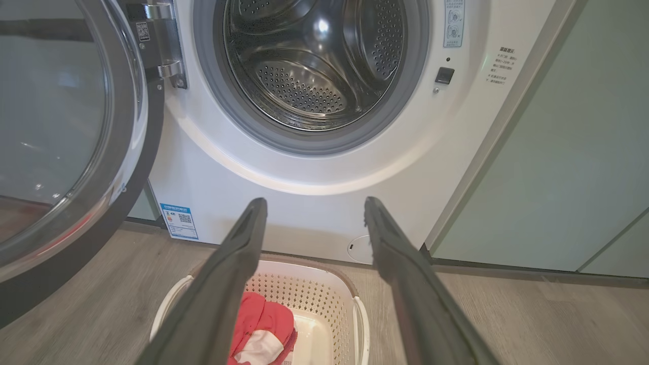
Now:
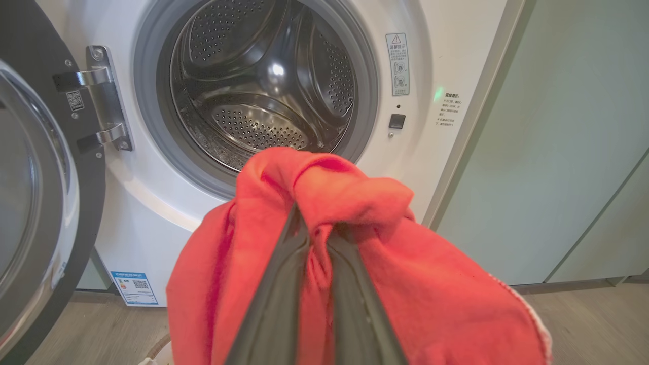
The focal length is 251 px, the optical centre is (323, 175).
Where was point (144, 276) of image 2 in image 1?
[188, 210]
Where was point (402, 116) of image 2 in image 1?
[451, 71]
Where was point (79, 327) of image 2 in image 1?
[130, 252]
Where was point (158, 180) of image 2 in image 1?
[208, 120]
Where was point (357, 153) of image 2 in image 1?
[397, 109]
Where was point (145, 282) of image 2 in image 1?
[189, 216]
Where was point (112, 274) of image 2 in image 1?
[161, 206]
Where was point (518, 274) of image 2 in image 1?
[551, 258]
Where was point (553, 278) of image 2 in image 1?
[587, 268]
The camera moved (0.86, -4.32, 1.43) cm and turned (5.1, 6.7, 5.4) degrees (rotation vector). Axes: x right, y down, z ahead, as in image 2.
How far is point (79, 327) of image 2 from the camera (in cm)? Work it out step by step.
Match in image 1: (130, 252)
Lens distortion: too large to triangulate
Estimated depth ≈ 50.4 cm
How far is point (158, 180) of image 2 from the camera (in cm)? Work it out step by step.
Match in image 1: (208, 120)
Lens distortion: small
Without the rotation = (208, 120) rotated by (-5.1, -6.7, -5.4) degrees = (168, 153)
Disparity in y = 153 - 180 = -27 px
Pixels from centre = 153 - 175 = -22 px
Depth = (focal length · move down - pixels from centre · move ahead) / disparity = (251 · (-4.32) - (-22) · 1.43) / (-27) = (-1084.32 - (-31.46)) / (-27) = -1052.86 / (-27) = 39.0 cm
